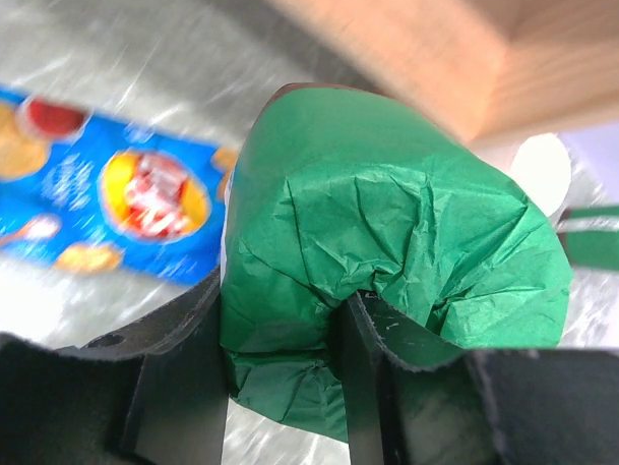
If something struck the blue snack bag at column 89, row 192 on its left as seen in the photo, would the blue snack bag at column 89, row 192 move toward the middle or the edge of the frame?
the middle
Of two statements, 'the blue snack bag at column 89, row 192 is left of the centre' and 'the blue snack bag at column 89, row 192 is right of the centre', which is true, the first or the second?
the first
